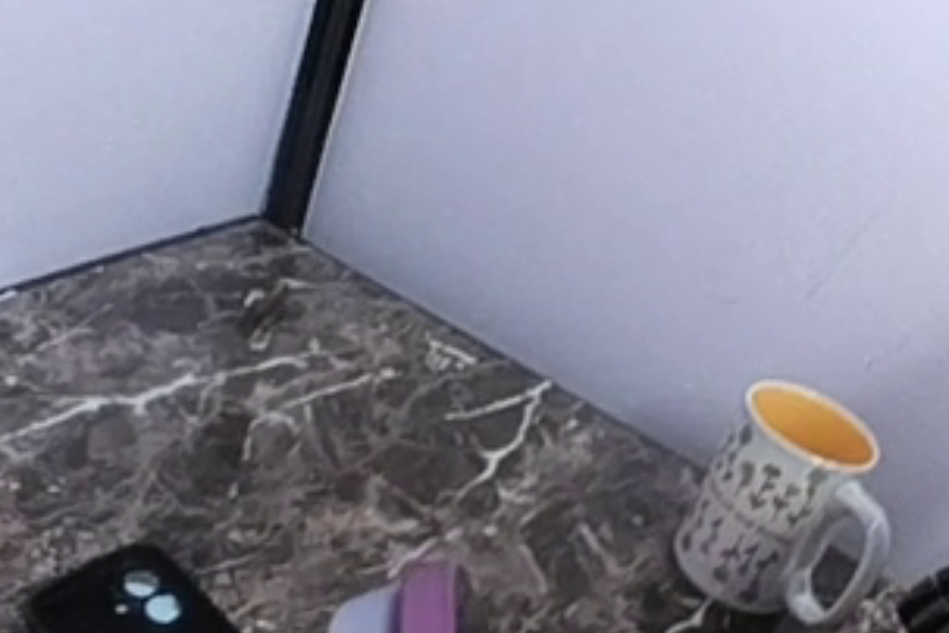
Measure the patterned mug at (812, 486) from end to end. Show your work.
Physical span ≈ 13.4 cm
Edge pixels: (751, 610), (849, 414)
Apparent span = √((849 - 751)² + (610 - 414)²) = 219 px
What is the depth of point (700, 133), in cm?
76.4
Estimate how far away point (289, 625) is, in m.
0.52
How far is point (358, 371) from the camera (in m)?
0.74
